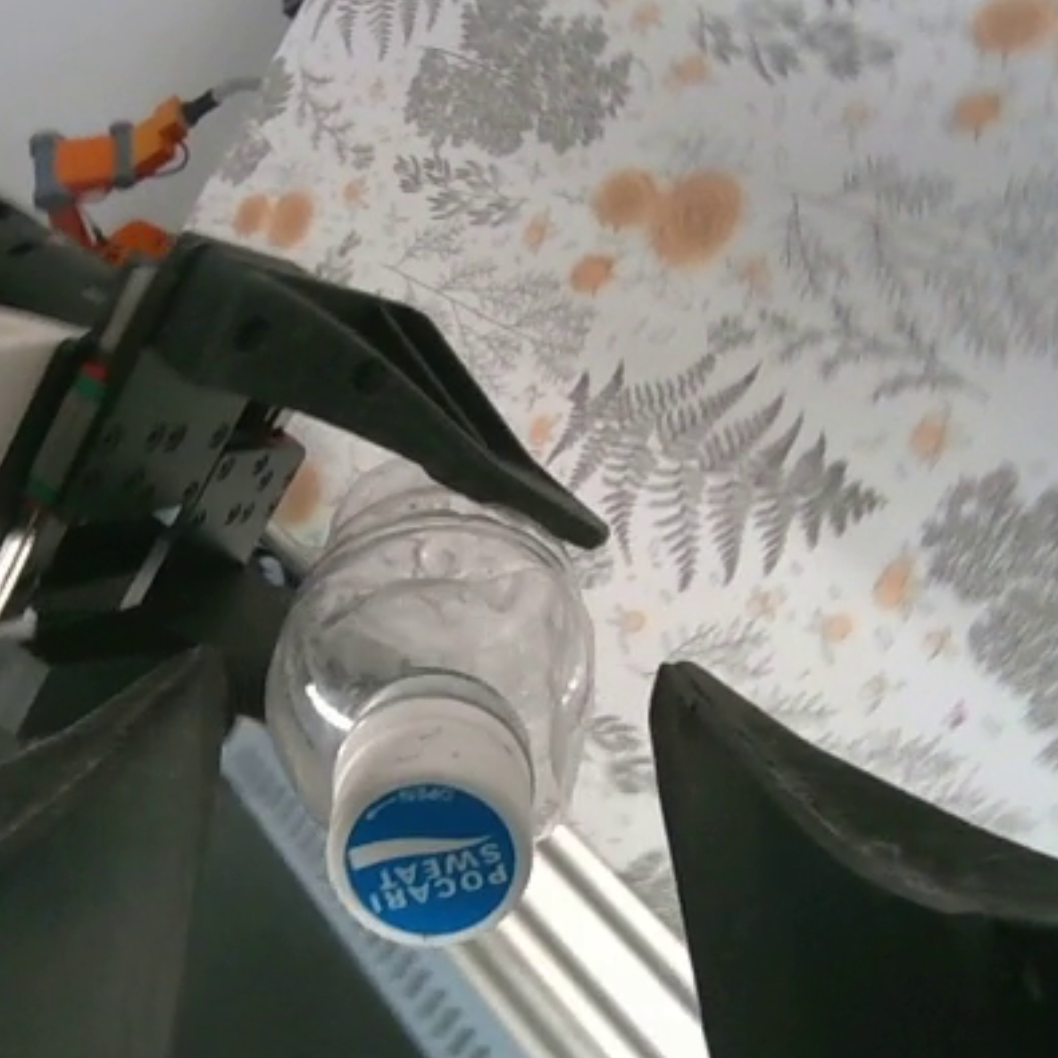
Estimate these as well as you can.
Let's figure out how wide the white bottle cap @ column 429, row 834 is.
2.8 centimeters

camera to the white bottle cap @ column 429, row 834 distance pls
14.5 centimeters

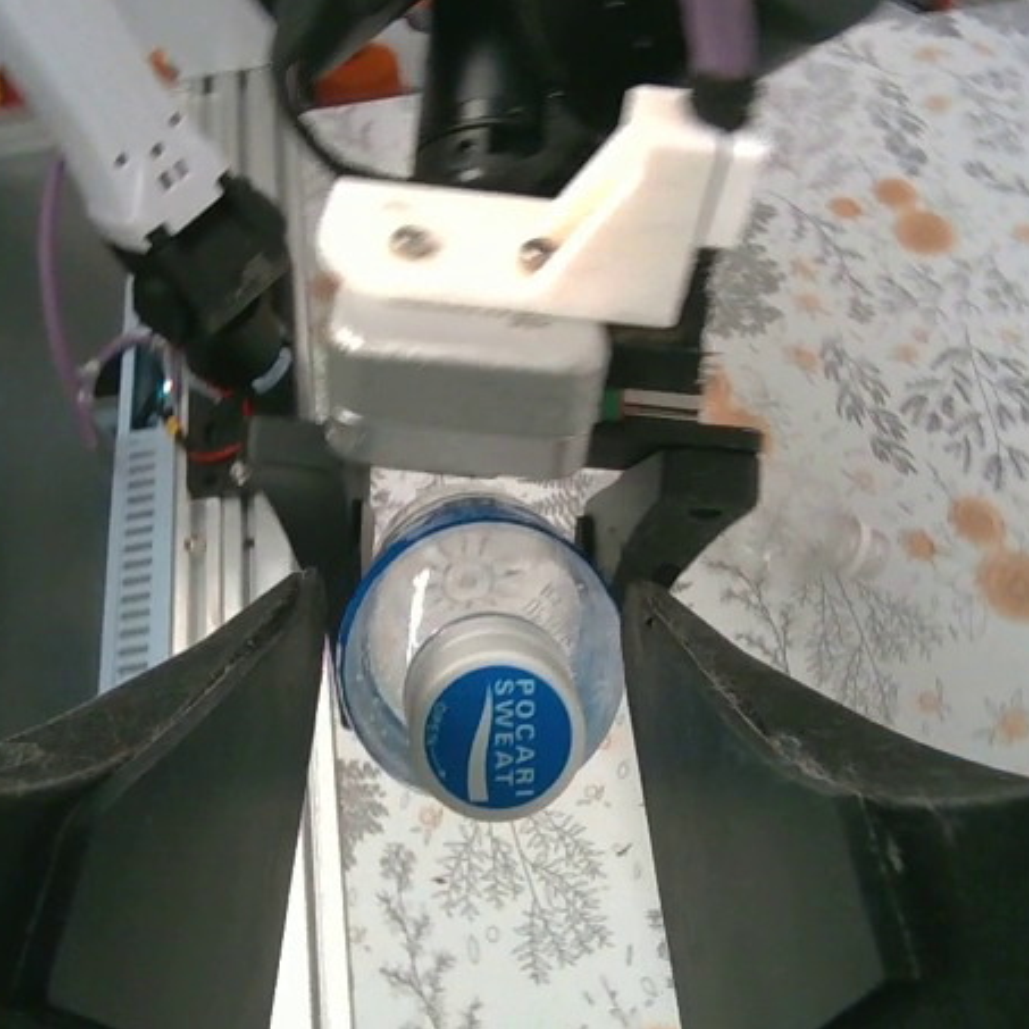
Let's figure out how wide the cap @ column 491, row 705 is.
2.9 centimeters

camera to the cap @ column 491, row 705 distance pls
14.6 centimeters

